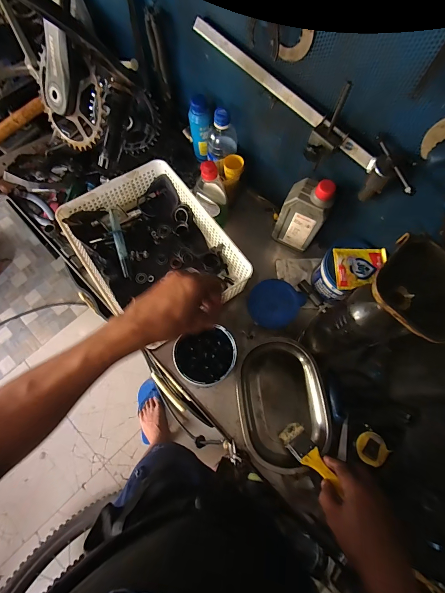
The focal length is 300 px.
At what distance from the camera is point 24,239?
5.191 feet

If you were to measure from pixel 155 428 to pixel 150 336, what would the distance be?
103.1 cm

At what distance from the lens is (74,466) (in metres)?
1.234

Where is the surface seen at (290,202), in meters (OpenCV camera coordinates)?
(0.120, -0.167, 0.532)

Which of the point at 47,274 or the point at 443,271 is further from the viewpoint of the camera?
the point at 47,274

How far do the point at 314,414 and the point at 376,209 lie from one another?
1.220ft

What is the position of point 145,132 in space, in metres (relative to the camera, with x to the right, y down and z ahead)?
(-0.165, -0.351, 0.643)

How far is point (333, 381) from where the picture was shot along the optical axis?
54.8 cm

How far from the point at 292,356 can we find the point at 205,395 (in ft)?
0.599

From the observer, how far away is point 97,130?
43.6 cm

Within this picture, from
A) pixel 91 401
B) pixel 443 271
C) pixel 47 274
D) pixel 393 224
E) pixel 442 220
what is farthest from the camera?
pixel 47 274

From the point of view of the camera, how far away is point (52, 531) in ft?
3.688

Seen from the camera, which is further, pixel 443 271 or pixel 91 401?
pixel 91 401

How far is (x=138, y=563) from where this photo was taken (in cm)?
31.4

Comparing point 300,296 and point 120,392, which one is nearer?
point 300,296

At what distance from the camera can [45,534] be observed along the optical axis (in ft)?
3.739

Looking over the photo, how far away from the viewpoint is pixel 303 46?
406 millimetres

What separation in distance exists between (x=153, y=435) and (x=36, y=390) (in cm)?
102.3

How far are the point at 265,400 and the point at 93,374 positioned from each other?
1.061ft

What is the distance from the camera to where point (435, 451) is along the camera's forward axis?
0.461 meters

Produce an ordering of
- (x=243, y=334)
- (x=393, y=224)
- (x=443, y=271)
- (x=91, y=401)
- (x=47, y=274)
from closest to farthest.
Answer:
(x=443, y=271) → (x=393, y=224) → (x=243, y=334) → (x=91, y=401) → (x=47, y=274)

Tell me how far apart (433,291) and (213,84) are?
1.714 feet

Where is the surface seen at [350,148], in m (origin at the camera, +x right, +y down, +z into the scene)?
(0.184, -0.214, 0.433)
